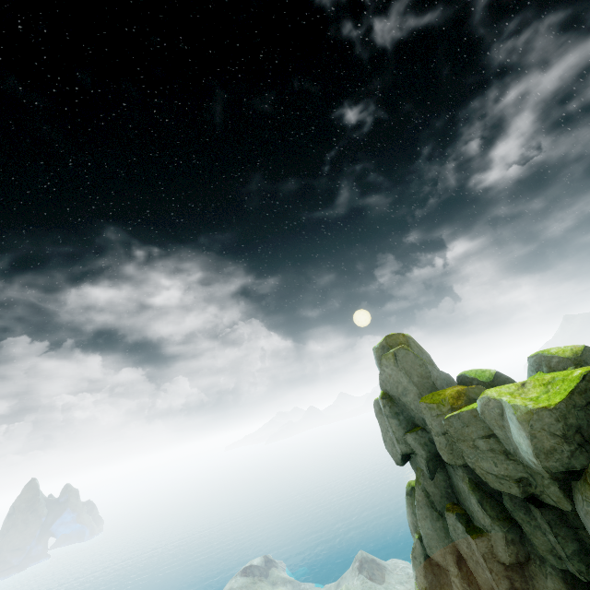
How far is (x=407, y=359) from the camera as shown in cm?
1477

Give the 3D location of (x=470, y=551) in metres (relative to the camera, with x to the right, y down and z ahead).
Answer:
(6.92, 10.12, 11.62)

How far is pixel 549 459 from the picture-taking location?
23.7ft

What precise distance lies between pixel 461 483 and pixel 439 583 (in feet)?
17.2

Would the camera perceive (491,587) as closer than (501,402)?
No

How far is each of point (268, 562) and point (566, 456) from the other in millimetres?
72398

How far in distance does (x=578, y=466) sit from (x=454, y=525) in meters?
7.32

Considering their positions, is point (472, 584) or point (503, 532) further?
point (472, 584)

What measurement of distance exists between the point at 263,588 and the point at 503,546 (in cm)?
6242

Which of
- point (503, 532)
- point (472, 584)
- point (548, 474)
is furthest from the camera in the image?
point (472, 584)

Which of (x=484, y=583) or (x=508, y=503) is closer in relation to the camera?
(x=508, y=503)

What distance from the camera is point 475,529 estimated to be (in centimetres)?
1130

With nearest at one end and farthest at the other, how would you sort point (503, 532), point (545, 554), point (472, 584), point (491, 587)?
point (545, 554)
point (503, 532)
point (491, 587)
point (472, 584)

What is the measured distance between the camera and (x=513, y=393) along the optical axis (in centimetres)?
888

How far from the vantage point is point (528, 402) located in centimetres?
797

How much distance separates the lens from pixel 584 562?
8.30 metres

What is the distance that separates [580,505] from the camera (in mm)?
7141

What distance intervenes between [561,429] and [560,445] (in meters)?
0.39

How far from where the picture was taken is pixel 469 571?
1210 centimetres

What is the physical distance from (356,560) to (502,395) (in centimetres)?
5836

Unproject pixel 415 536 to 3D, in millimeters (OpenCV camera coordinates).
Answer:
(5700, 11465, 13977)

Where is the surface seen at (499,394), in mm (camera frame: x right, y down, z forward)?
(6203, 3010, 8961)

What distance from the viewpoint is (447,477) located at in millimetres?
13062
